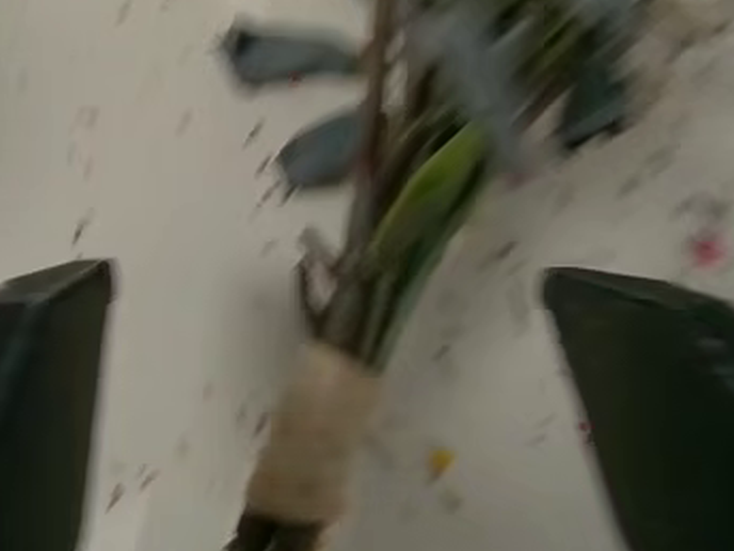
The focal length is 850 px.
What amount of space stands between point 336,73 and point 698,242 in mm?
71

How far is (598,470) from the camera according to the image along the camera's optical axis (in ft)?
0.33

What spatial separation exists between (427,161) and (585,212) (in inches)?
1.67

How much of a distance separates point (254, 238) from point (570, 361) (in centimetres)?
6.2

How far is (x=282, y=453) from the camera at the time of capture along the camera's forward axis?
11.9 cm

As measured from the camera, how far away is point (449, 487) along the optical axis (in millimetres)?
138

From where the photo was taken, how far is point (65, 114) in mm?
154

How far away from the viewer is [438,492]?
0.14 metres

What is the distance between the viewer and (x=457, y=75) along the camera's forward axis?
0.13 meters

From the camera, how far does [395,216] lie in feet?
0.41

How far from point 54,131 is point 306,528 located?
87mm

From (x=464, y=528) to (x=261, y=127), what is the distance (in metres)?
0.08

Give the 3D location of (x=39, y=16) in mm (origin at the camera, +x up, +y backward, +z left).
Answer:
(52, -159, 66)

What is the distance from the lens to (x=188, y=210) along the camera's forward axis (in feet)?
0.49

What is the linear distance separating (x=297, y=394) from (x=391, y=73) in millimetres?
52

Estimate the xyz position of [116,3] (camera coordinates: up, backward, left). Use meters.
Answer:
(0.055, -0.161, 0.050)

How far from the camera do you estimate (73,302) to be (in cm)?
8.5

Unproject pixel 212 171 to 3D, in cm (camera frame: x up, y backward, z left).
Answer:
(1.9, -15.3, 2.9)
